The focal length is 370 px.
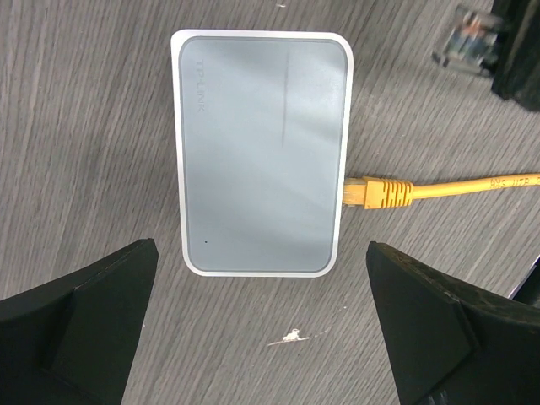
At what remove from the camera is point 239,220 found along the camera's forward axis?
0.517 feet

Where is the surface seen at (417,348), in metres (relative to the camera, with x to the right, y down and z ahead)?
(0.042, 0.041, 0.102)

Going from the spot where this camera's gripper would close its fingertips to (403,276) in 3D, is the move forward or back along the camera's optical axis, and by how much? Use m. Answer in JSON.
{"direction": "back", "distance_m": 0.038}

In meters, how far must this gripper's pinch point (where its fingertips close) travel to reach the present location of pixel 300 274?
0.029

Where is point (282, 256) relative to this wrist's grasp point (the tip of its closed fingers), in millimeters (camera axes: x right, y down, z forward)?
(10, 6, 14)

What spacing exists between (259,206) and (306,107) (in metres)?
0.045

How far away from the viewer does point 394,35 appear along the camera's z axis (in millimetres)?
156

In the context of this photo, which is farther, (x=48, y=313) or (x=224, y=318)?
(x=224, y=318)

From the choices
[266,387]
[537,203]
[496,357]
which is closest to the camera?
[496,357]

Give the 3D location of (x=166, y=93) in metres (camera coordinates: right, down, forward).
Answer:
(-0.046, -0.049, 0.162)

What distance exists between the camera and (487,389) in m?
0.070

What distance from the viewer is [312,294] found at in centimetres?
19.7

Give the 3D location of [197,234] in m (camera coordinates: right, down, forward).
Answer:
(-0.032, 0.014, 0.160)

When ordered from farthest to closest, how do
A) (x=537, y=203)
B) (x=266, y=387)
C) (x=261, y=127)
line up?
(x=266, y=387) > (x=537, y=203) > (x=261, y=127)

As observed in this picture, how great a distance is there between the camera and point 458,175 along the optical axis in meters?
0.177

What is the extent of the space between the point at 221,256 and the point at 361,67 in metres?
0.104

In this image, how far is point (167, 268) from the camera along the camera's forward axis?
19.0cm

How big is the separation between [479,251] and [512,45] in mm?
143

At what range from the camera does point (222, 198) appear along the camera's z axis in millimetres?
154

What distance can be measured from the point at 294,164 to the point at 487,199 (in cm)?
10.4

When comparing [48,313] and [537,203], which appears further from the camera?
[537,203]

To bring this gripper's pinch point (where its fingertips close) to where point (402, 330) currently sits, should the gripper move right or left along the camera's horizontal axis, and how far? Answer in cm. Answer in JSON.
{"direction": "right", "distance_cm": 4.5}

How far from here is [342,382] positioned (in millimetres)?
217

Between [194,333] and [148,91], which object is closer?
[148,91]

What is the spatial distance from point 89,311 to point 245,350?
13.1 cm

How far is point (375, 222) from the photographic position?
18.4 cm

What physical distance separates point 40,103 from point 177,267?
0.099 meters
